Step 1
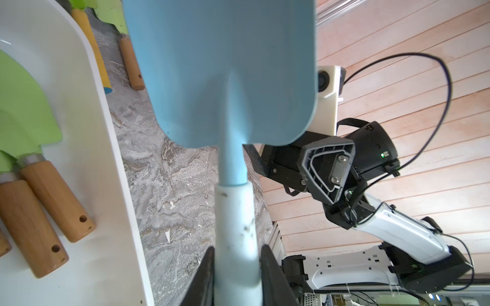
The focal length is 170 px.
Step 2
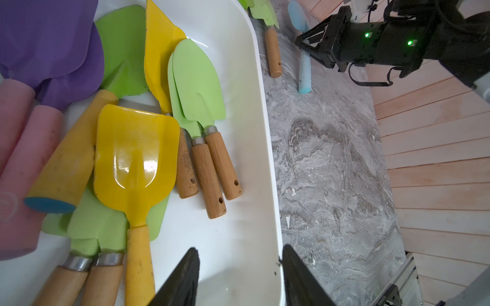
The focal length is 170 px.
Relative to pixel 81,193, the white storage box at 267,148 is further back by 66 mm.
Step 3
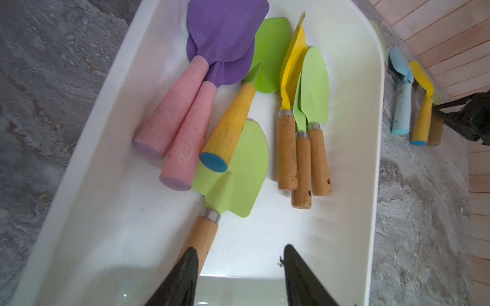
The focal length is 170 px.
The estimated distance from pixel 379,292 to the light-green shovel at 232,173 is 334 mm.
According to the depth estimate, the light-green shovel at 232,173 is 169 mm from the camera.
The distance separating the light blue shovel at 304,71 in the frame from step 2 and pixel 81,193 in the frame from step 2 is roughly 388 mm.
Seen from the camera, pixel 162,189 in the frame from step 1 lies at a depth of 303 mm.
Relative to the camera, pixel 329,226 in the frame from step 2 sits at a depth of 352 mm.
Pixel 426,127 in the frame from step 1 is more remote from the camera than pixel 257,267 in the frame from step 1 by 519 mm.
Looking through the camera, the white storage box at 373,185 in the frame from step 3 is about 182 mm away.
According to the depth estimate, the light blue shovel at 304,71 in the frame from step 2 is 355 mm from the camera.
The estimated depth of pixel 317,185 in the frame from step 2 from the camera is 353 mm.
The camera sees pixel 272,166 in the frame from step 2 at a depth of 187 mm.
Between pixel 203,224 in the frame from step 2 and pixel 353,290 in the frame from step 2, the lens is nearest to pixel 203,224 in the frame from step 2.
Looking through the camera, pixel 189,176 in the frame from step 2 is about 179 mm away.
